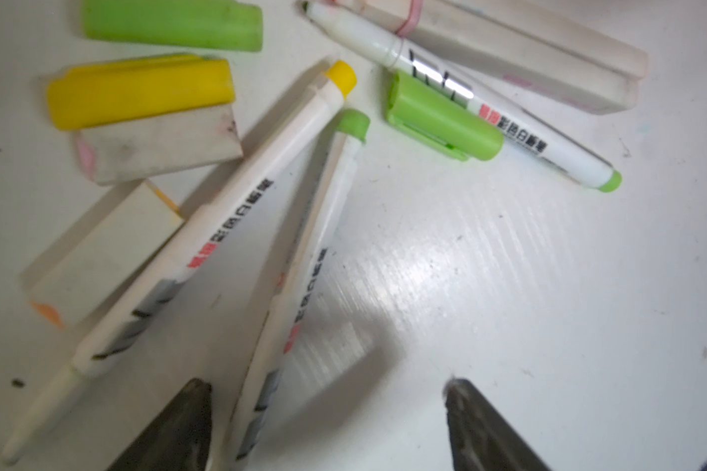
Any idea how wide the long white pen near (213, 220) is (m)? 0.010 m
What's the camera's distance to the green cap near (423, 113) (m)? 0.103 m
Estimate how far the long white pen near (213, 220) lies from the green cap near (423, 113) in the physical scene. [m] 0.069 m
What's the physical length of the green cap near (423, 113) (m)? 0.041 m
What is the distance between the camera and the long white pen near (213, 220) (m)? 0.089 m
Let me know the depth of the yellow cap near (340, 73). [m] 0.096 m
